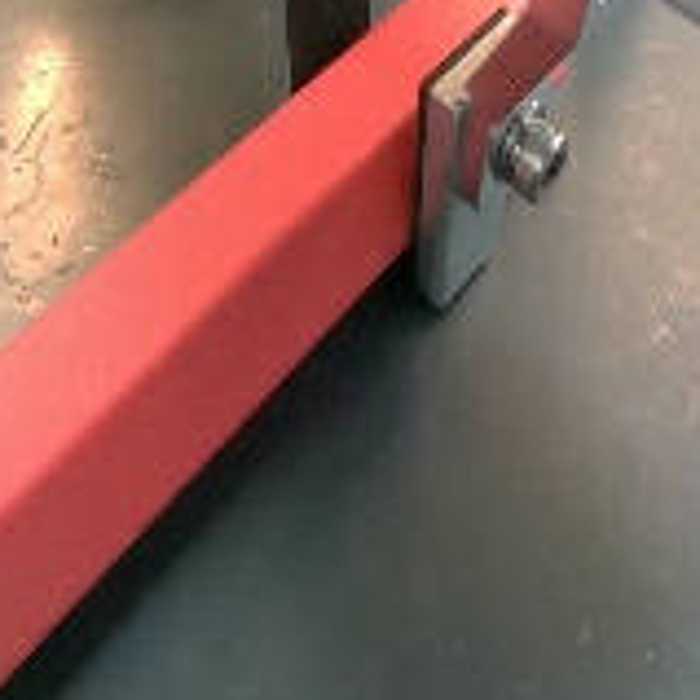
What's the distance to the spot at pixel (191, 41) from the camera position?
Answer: ~17.2 centimetres.
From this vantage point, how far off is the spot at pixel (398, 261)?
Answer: ~14.5 centimetres.
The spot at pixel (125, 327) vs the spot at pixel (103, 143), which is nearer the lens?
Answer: The spot at pixel (125, 327).
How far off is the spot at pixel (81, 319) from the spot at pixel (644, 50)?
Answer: ~14.9 centimetres.
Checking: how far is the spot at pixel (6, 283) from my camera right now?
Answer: ~14.0 centimetres.
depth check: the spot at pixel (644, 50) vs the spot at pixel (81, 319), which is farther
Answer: The spot at pixel (644, 50).
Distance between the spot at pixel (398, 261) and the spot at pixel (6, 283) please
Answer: ~8.1 centimetres.
